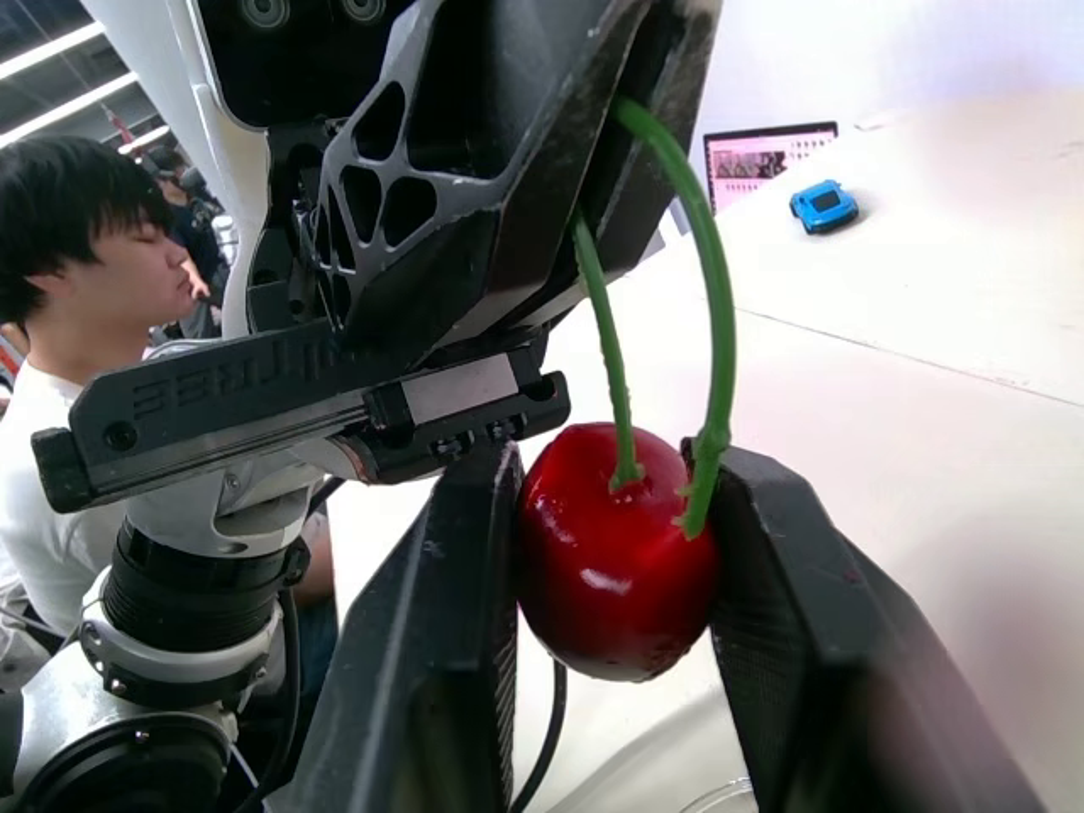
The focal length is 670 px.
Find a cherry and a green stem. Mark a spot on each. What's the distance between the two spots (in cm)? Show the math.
Cherry: pixel (615, 585), depth ≈ 7.2 cm
Green stem: pixel (630, 473), depth ≈ 7.7 cm
Difference in the image plane ≈ 1.2 cm
Depth difference = 7.7 − 7.2 = 0.5 cm
Distance = √(difference in the image plane² + depth difference²) = √(1.2² + 0.5²) = 1.3 cm
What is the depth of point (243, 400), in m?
0.096
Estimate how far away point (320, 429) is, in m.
0.103
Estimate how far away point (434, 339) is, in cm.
8.5
